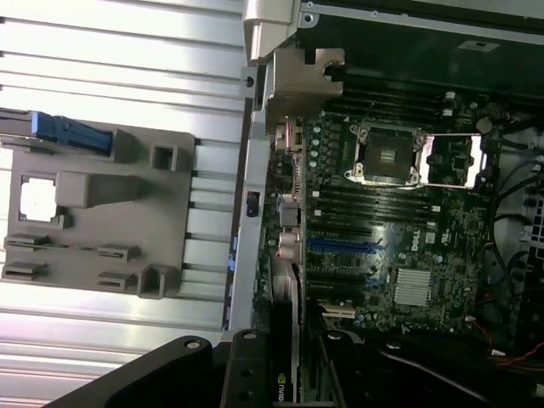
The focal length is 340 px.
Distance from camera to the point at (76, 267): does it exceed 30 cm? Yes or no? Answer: yes
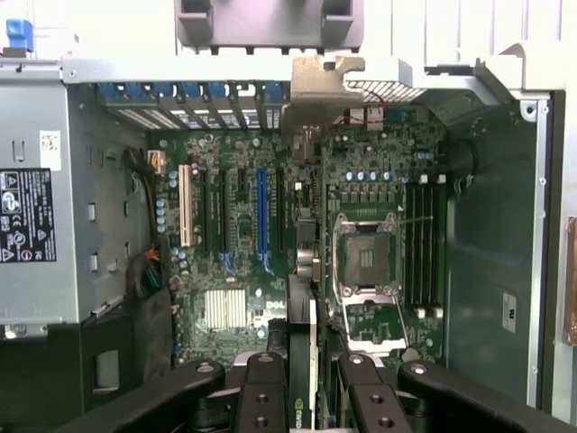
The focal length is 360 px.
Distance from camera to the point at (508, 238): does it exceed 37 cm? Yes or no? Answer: no
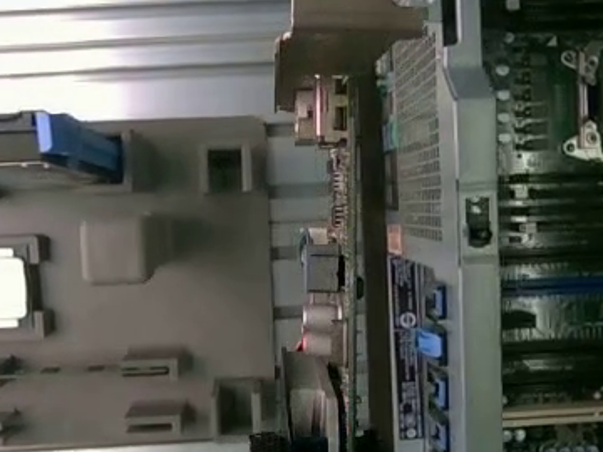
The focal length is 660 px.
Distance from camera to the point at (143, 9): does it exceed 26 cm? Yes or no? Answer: yes
